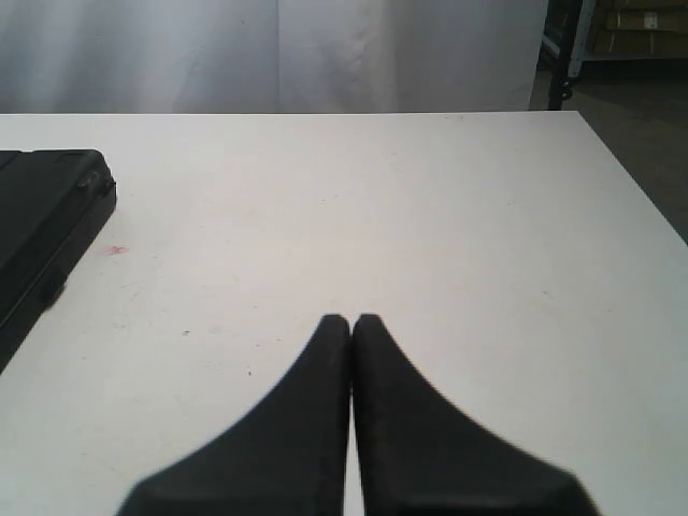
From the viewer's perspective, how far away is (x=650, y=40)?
2.809 metres

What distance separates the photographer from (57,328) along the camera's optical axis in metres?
0.372

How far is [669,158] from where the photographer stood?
219.3cm

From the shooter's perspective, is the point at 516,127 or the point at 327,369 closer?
the point at 327,369

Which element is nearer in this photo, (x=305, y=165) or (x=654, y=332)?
(x=654, y=332)

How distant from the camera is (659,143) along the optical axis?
7.557ft

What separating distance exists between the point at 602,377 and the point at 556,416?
1.82 inches

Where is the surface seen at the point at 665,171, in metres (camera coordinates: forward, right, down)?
(2.103, 1.269, -0.254)

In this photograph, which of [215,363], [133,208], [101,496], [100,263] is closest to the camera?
[101,496]

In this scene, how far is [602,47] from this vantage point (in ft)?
9.410

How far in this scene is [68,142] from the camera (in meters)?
0.615

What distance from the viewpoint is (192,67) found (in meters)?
0.824

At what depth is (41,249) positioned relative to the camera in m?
0.379

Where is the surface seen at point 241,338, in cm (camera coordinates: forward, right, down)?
(36.2, -6.9, 7.0)

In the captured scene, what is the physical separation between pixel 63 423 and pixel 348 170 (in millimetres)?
345

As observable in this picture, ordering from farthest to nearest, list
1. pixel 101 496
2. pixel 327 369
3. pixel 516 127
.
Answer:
pixel 516 127 → pixel 101 496 → pixel 327 369

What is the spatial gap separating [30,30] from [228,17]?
0.299 metres

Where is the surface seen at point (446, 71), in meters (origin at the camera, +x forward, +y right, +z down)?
(0.858, 0.167, -0.266)

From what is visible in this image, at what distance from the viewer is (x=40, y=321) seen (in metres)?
0.378

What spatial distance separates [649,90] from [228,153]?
2.894 meters

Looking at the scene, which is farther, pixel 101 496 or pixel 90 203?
pixel 90 203

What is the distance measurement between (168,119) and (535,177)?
1.442 feet

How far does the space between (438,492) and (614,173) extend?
56.0 centimetres
